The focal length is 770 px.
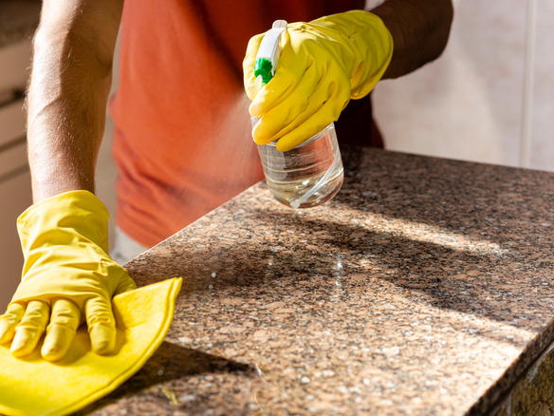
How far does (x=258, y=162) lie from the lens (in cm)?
133

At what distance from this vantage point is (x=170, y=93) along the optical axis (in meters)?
1.39

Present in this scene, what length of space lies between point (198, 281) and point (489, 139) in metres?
1.32

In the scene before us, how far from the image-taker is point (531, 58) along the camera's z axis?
72.4 inches

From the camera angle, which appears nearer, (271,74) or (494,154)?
(271,74)

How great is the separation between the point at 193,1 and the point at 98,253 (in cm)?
62

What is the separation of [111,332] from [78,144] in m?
0.40

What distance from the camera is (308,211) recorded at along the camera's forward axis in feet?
3.36

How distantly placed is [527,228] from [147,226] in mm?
715

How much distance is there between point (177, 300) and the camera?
814mm

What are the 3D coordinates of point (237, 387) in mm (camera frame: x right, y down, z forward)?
(-34, 154, 664)

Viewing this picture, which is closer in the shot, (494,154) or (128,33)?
(128,33)

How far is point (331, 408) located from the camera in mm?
630

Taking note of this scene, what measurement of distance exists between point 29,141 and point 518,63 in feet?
4.10

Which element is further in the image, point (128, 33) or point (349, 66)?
point (128, 33)

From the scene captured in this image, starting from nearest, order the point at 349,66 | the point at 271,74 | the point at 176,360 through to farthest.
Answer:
the point at 176,360 < the point at 271,74 < the point at 349,66

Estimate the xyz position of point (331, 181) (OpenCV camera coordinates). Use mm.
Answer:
(70, -33, 984)

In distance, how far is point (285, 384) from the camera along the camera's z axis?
67cm

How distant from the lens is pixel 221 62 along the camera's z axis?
1.34 meters

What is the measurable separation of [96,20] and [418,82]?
41.4 inches

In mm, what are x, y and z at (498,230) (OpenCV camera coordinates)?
(274, 28, 951)

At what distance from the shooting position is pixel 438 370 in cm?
68

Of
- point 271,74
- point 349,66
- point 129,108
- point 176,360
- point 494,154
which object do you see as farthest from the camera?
point 494,154
